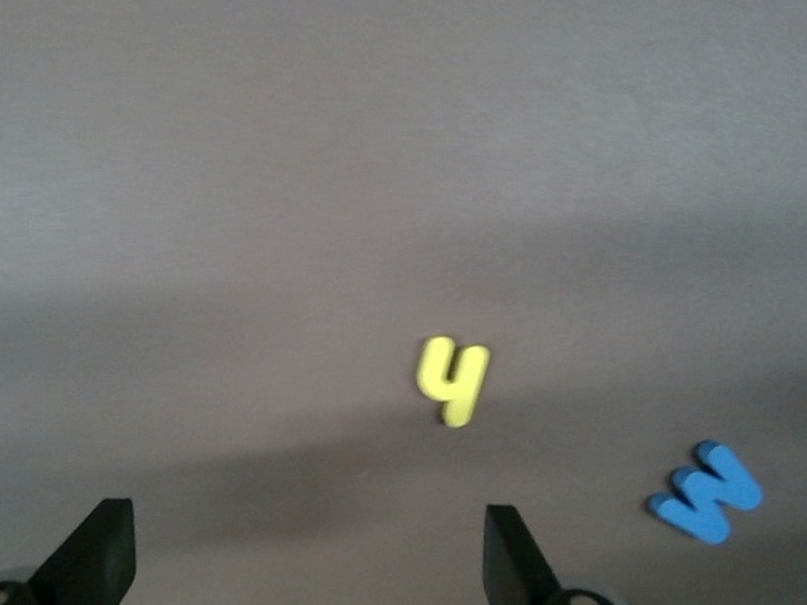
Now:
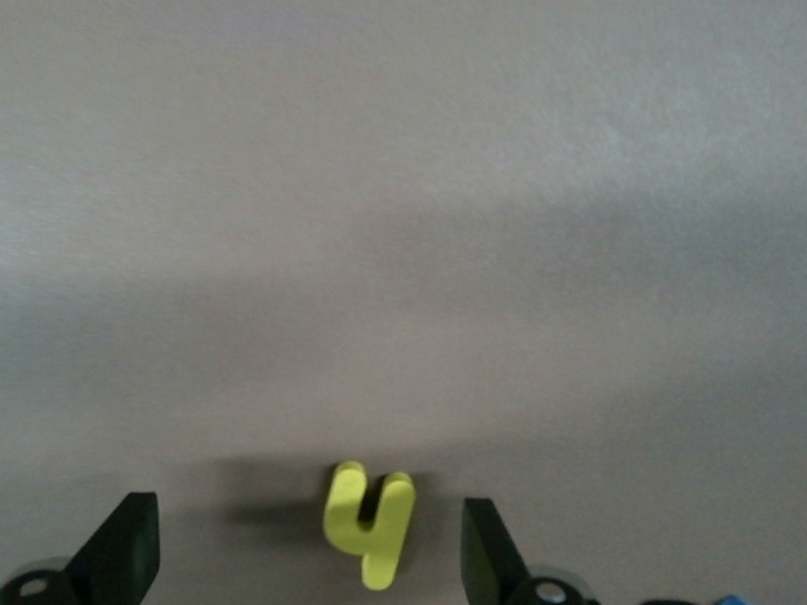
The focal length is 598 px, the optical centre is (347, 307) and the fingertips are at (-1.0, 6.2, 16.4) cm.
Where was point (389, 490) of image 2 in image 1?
[465, 353]
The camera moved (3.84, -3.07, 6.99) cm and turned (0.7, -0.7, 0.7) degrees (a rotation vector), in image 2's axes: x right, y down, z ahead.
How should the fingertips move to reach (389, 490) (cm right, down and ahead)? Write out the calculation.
Same point in image 1: (465, 353)
Lens distortion: small
Without the rotation = (465, 353) rotated by (-0.7, 0.7, -0.7) degrees = (473, 359)
Parallax in y = 359 - 490 = -131 px
Pixels from centre = 359 - 307 = 52 px
Depth = (focal length × move down - pixels from centre × move ahead) / parallax = (598 × (-3.07) - 52 × 6.99) / (-131) = (-1835.86 - 363.48) / (-131) = -2199.34 / (-131) = 16.8 cm
Right of the camera = (x - centre x) × depth / focal length = (389 - 347) × 16.8 / 598 = 1.2 cm
Down from the camera = (y - centre y) × depth / focal length = (490 - 307) × 16.8 / 598 = 5.1 cm
From the fingertips = (right, down, depth) - fingertips = (1.2, 5.1, 16.8) - (-1.0, 6.2, 16.4) = (2.2, -1.1, 0.4) cm
Would the fingertips close on that exact spot? maybe
